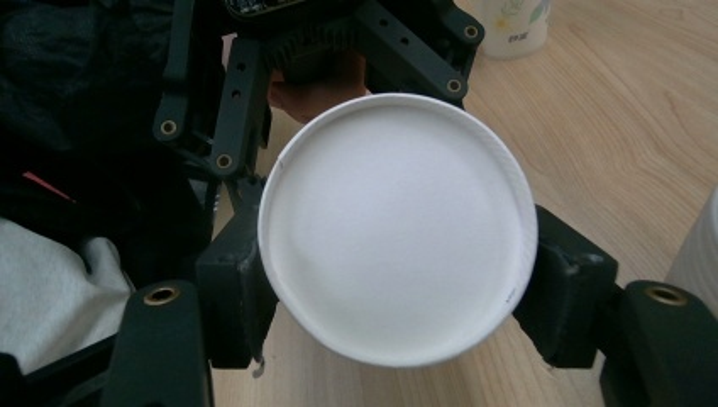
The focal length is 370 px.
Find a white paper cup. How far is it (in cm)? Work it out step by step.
Location: (397, 212)
Opposite edges: (259, 230), (535, 230)
Span in the image = 535 - 259 = 276 px
True span ~ 5.7 cm
Distance = focal length * true span / span in the image = 370 * 5.7 / 276 = 7.6 cm
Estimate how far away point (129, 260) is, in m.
0.34
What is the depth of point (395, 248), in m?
0.08
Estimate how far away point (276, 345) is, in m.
0.23
